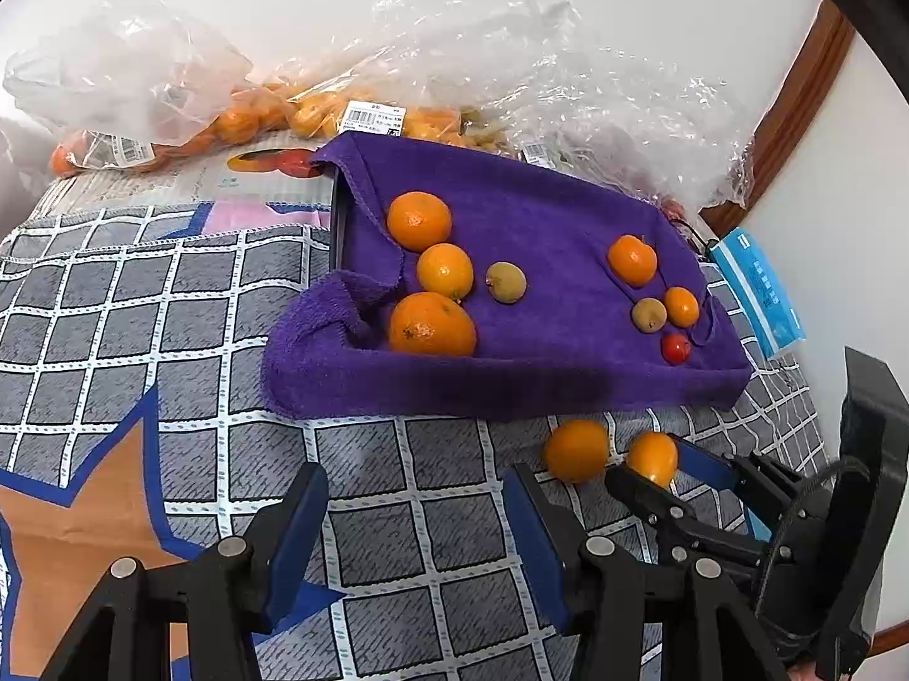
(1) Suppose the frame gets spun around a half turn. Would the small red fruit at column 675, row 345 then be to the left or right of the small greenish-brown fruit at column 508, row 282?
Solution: left
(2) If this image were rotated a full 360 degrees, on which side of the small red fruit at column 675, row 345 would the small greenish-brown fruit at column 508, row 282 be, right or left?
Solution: left
